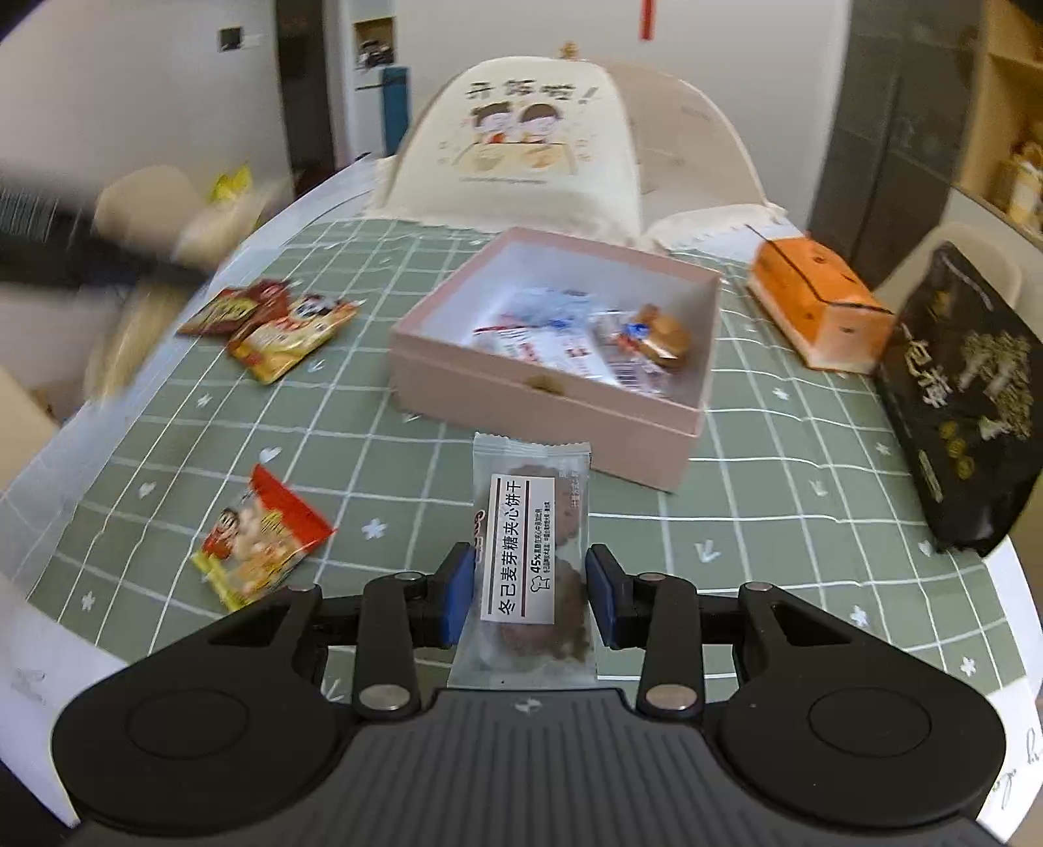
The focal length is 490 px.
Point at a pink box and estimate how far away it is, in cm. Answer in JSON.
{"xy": [643, 439], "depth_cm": 27.6}
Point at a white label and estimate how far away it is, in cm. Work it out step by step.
Pixel: (519, 533)
Endpoints: (483, 547), (553, 551)
Apparent size = √((553 - 483)² + (551 - 547)²) = 70 px
Physical size ≈ 1.9 cm
Depth = focal length × physical size / apparent size = 490 × 1.9 / 70 = 13.3 cm
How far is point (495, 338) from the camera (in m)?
0.378
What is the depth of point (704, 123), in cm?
65.1
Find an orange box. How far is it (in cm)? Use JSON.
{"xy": [827, 313], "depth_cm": 35.9}
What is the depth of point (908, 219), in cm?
108.4
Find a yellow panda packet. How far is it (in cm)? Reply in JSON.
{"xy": [269, 348], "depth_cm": 36.1}
